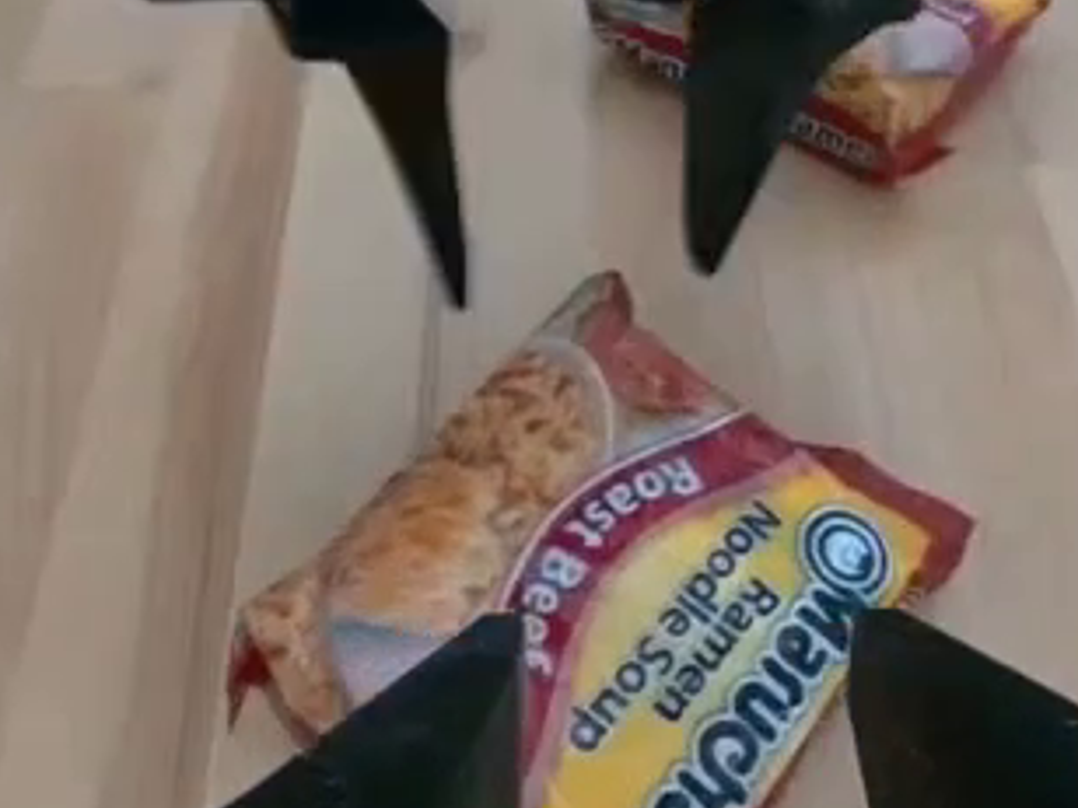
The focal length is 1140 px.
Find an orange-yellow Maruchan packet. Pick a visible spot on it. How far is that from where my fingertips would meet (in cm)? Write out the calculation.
Where the fingertips would meet: at (686, 654), depth ≈ 10.9 cm
Orange-yellow Maruchan packet: at (614, 508), depth ≈ 23.6 cm
Forward = object depth - fingertip depth = 23.6 - 10.9 = 12.7 cm
Right of the fingertips ≈ -0.3 cm
Down from the fingertips ≈ -0.9 cm
Total distance = sqrt(forward^2 + right^2 + down^2) = sqrt(12.7^2 + (-0.3)^2 + (-0.9)^2) = 12.7 cm
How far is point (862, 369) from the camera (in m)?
0.314
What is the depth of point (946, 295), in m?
0.331
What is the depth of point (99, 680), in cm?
25.5
